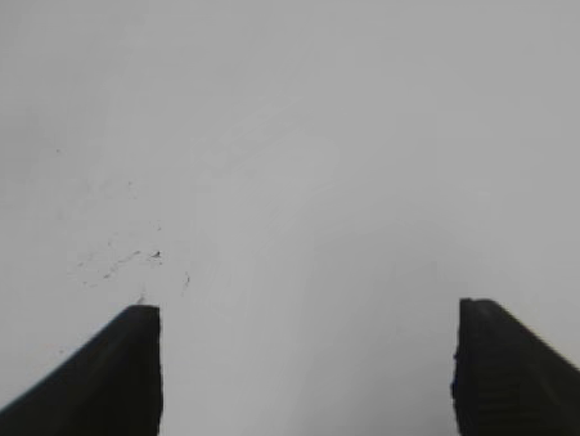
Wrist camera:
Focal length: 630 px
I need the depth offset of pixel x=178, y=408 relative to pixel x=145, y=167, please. -0.106 m.
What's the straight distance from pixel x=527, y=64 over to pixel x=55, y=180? 0.372 m.
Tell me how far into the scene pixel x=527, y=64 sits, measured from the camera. 0.503 m.
